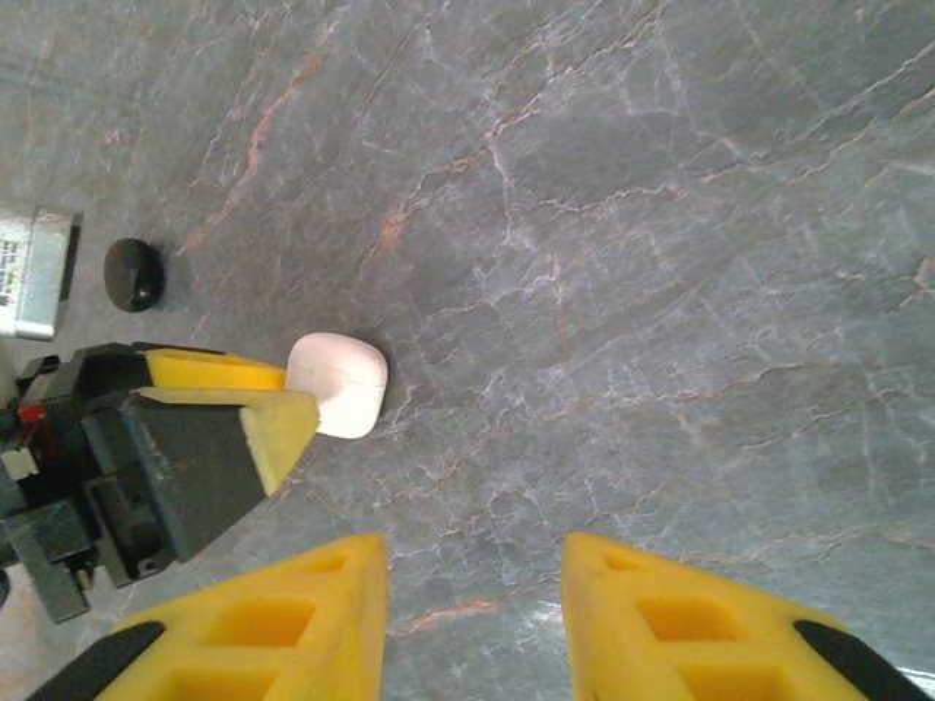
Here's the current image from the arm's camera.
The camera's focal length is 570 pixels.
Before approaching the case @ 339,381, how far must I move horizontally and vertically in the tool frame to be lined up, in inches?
2.3 in to the left and 2.0 in down
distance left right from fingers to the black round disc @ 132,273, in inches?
8.6 in to the left
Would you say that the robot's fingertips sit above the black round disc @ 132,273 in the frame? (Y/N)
N
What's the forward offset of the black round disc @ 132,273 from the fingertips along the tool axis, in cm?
27.7 cm
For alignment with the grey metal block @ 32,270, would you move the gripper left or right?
left
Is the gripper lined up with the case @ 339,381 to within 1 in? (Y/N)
N
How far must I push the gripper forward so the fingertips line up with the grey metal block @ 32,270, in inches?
4.0 in
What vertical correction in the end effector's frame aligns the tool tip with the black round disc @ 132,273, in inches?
1.8 in down
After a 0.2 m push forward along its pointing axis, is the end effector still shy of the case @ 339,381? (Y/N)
N
